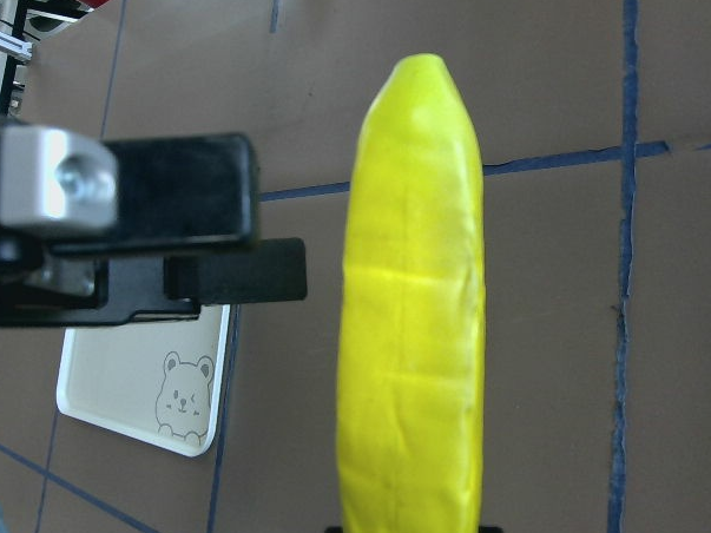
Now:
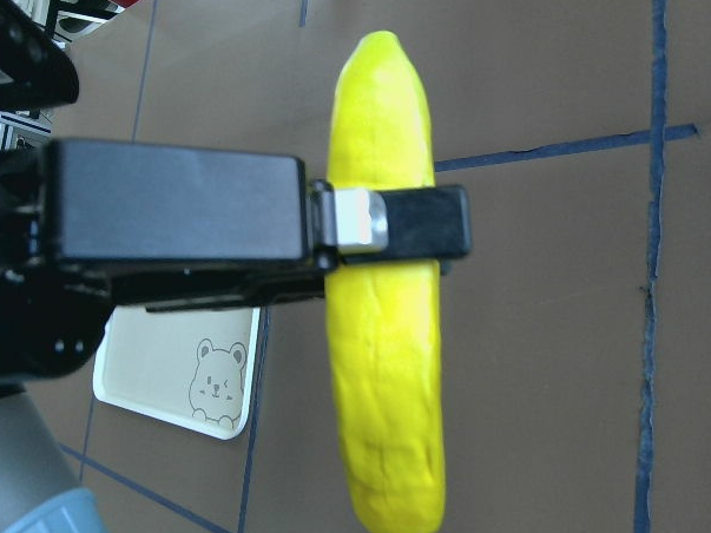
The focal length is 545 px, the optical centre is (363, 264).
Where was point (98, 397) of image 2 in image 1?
[61, 410]
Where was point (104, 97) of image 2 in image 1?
[71, 99]
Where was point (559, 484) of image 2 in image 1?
[530, 507]
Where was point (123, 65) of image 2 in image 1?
[90, 67]
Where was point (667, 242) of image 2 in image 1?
[639, 261]
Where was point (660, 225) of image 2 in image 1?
[632, 244]
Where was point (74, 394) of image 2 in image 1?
[37, 406]
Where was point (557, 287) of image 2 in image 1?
[528, 304]
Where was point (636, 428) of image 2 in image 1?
[607, 451]
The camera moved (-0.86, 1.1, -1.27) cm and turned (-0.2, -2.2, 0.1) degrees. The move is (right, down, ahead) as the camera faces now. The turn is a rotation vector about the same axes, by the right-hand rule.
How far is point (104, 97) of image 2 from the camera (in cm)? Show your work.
Same point in image 1: (71, 99)
Lens distortion: small
With the camera's turn undone = (71, 99) rotated by (0.2, 2.2, -0.1) degrees = (97, 101)
Shift in x = 97 - 104 = -7 px, too small to triangulate
Depth ≈ 103.9 cm
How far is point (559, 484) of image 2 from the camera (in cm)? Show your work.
Same point in image 1: (530, 507)
Lens distortion: small
With the camera's turn undone = (530, 507) rotated by (0.2, 2.2, -0.1) degrees = (553, 507)
Shift in y = 507 - 484 = 23 px
Pixels from centre = 507 - 264 = 243 px
Depth = (focal length * move down - pixels from centre * move ahead) / shift = (545 * 1.1 - 243 * (-1.27)) / 23 = (599.5 - (-308.61)) / 23 = 908.11 / 23 = 39.5 cm
